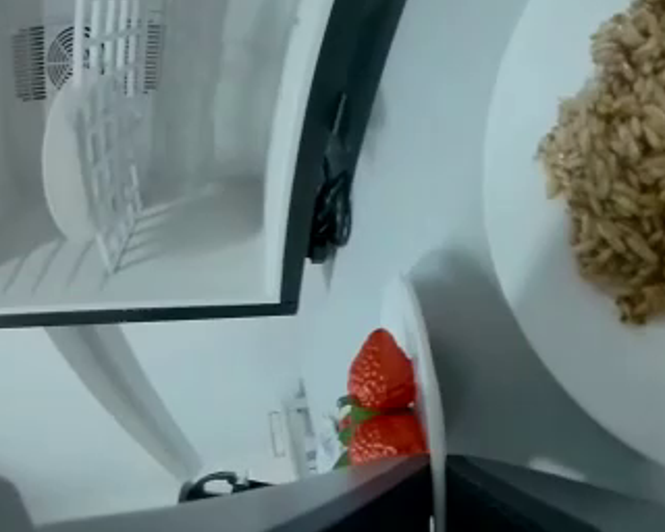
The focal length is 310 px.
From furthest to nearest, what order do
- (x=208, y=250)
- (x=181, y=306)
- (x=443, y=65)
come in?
(x=208, y=250) → (x=181, y=306) → (x=443, y=65)

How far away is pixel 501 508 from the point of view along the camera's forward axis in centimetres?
5.6

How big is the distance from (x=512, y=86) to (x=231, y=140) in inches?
16.44

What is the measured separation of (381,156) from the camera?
0.755 ft

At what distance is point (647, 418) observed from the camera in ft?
0.135

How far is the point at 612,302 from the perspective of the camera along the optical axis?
0.056 m

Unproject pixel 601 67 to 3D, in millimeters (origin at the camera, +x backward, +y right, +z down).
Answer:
(-53, 61, -53)

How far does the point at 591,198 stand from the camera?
0.185ft

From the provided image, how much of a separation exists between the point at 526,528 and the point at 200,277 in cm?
35.8

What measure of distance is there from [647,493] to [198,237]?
1.453ft

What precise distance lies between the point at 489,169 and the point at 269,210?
287 mm

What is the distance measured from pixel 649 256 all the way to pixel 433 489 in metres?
0.096

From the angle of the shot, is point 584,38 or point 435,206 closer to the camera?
point 584,38

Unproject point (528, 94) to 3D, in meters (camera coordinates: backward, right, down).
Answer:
(-0.083, 0.058, -0.059)

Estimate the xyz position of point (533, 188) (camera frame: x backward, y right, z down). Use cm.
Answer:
(-8.3, 5.9, -2.6)

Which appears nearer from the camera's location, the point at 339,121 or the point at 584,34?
the point at 584,34

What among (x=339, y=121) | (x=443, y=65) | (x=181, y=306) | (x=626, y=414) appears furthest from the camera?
(x=181, y=306)

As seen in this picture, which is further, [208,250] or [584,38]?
[208,250]

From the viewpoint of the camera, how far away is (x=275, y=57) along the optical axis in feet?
1.228

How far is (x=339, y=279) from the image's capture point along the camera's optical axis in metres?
0.342

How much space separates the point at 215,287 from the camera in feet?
1.125

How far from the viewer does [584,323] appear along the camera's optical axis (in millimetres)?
62

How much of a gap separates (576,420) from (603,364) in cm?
3.0
